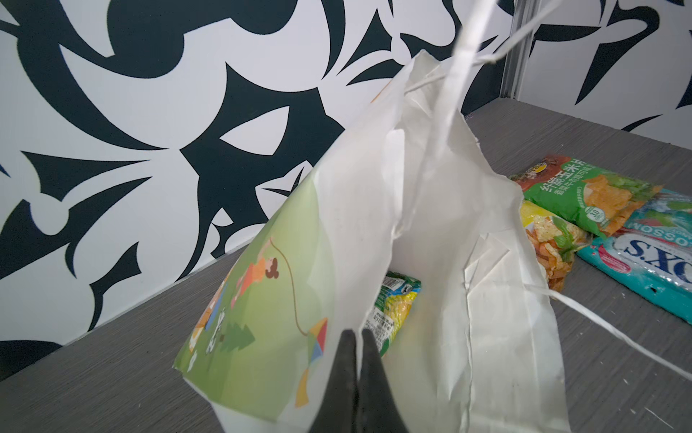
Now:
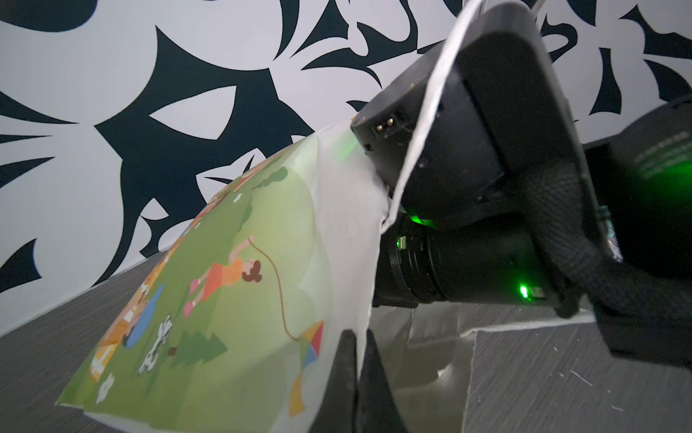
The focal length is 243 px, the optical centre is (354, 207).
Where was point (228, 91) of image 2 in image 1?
[283, 111]
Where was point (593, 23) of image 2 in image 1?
[680, 3]
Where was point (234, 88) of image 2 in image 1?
[287, 108]
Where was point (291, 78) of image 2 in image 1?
[337, 93]
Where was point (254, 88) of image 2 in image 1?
[305, 106]
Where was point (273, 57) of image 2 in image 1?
[321, 76]
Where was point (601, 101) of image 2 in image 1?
[690, 92]
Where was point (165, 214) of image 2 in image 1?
[231, 221]
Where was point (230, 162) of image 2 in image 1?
[283, 174]
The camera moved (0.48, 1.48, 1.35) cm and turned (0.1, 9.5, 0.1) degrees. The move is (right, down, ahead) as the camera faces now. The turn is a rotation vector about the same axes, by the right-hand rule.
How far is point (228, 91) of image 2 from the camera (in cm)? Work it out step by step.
In image 1: (283, 111)
Lens distortion: small, but non-square pixels can throw off triangulation
Depth by eye ≈ 35.8 cm
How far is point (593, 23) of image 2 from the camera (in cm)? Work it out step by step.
In image 1: (680, 3)
Lens distortion: small, but non-square pixels can throw off triangulation
Depth by eye ≈ 42.0 cm
